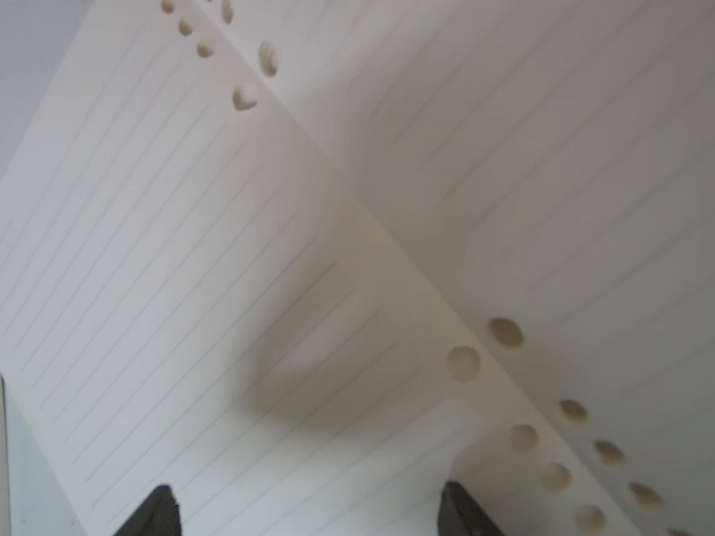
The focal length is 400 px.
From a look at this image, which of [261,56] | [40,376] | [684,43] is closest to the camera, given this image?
[684,43]

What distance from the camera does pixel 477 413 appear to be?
98mm

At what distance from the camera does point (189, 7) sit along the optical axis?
114mm

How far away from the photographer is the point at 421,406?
101 millimetres

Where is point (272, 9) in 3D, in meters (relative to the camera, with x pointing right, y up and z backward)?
(-0.023, 0.064, -0.107)

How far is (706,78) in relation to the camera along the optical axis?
8.8 centimetres

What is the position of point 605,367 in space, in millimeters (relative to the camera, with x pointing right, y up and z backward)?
(53, -21, -97)

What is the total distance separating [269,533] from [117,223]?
0.101 m

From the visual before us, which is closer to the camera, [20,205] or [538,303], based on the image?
[538,303]

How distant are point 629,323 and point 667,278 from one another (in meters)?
0.011

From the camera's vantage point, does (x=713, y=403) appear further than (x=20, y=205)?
No

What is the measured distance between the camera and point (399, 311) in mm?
105

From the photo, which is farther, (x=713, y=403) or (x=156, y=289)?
(x=156, y=289)

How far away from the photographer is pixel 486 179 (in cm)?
9.8

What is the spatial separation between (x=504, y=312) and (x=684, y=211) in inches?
1.46

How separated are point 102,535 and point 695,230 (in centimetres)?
18.8

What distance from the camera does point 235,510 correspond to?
112 millimetres

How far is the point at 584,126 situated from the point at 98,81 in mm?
142

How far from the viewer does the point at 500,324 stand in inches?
3.97

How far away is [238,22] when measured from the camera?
11.0 centimetres

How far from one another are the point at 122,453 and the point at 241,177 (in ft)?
0.314

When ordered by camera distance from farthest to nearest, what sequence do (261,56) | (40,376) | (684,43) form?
(40,376) > (261,56) > (684,43)

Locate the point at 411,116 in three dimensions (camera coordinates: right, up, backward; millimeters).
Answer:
(12, 33, -100)
